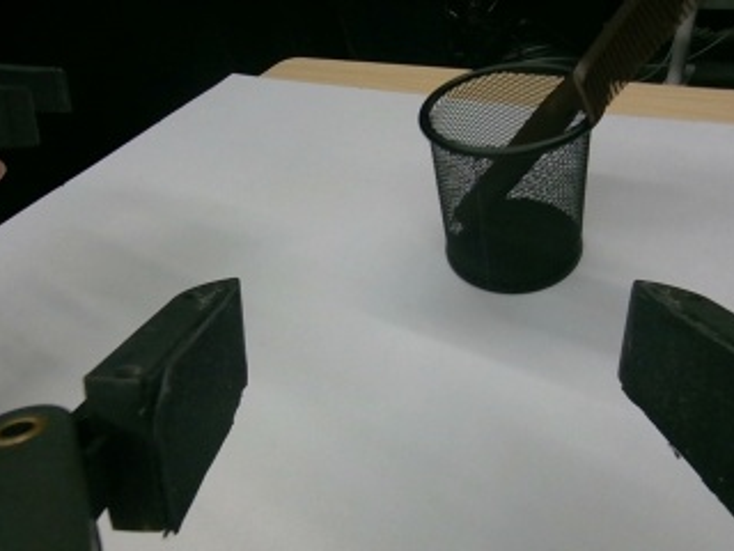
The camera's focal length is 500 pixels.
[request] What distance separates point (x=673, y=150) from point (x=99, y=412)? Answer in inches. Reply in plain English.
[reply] Looks like 15.2 inches.
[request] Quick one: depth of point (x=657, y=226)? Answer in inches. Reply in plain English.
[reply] About 11.6 inches.
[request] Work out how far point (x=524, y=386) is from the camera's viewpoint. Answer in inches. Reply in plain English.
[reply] About 9.6 inches from the camera.
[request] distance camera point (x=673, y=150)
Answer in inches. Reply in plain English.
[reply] Estimated at 13.4 inches.
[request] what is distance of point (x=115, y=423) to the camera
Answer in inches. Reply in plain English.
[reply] Depth: 2.6 inches.
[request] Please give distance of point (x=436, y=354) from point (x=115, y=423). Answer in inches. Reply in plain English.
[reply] It comes to 8.5 inches.
